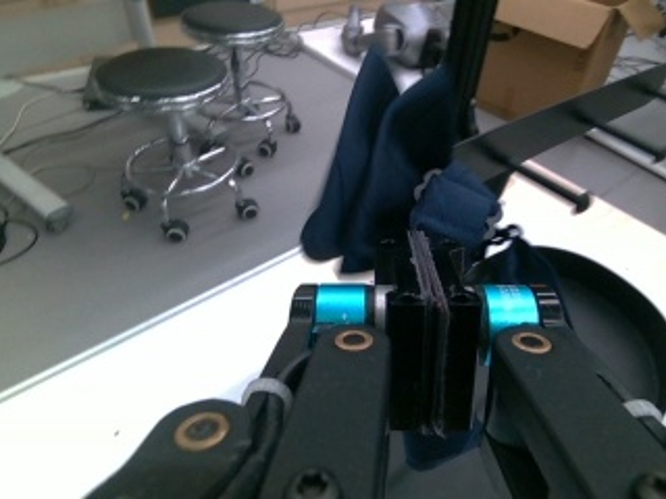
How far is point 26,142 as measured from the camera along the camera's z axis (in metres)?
1.68

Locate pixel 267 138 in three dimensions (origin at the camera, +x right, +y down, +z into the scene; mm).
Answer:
(-243, -420, 1731)

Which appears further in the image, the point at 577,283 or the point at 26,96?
the point at 26,96

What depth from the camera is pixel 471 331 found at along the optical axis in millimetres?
80

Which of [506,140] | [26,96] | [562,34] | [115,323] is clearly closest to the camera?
[506,140]

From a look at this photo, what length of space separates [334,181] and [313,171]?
1476 mm

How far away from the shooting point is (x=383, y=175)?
0.449 ft

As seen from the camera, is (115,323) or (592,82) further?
(592,82)

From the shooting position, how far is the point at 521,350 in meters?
0.07

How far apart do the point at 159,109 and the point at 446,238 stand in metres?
1.11

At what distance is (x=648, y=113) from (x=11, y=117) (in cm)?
272.9

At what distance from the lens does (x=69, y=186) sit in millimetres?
1503

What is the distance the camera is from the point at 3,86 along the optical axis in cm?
198.1

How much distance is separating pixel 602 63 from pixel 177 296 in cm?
168.3

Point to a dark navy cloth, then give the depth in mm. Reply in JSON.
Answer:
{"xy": [402, 156], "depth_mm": 137}

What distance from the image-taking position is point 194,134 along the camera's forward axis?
1519 millimetres

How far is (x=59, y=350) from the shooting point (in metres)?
1.07

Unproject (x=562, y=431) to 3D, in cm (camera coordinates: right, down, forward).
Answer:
(2.8, 2.2, 5.2)
